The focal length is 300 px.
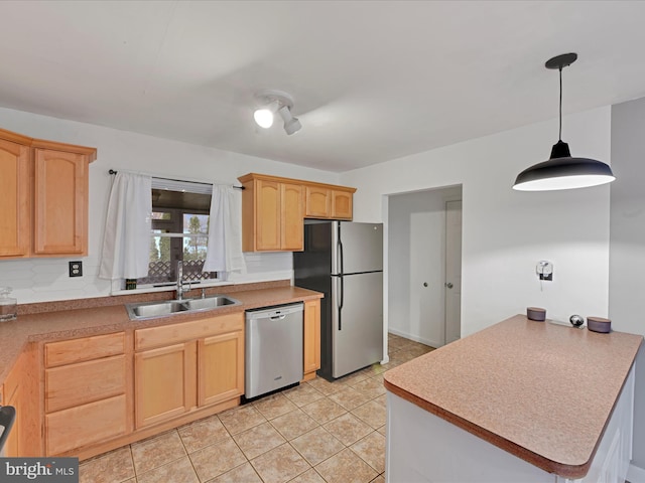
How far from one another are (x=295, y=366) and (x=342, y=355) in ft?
1.70

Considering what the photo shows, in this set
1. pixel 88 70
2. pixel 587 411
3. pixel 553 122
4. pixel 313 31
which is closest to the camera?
pixel 587 411

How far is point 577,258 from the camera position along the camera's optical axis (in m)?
2.16

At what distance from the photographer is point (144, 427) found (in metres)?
2.18

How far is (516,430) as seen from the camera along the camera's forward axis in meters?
1.00

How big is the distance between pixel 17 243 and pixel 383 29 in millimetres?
2558

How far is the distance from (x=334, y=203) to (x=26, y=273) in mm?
2911

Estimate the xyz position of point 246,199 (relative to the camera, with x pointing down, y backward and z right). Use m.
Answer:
(-0.46, -3.21, -0.83)

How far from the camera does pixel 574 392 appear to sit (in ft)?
4.03

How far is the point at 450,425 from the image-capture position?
1141 millimetres

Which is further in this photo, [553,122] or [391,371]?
[553,122]

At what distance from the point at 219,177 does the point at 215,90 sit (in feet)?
4.65

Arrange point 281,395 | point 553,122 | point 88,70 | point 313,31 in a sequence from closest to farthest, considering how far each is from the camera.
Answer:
point 313,31 → point 88,70 → point 553,122 → point 281,395

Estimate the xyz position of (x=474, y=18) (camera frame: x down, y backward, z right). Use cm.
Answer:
(-94, -125, 64)

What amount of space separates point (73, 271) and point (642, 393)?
4.19m

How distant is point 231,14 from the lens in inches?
48.4

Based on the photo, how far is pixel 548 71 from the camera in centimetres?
165

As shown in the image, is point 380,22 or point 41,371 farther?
point 41,371

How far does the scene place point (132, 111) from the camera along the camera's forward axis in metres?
2.19

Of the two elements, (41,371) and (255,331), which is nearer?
(41,371)

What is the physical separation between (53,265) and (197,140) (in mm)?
1572

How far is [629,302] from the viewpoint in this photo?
1.95m

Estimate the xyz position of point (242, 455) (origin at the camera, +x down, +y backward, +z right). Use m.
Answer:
(1.50, -2.07, -0.56)
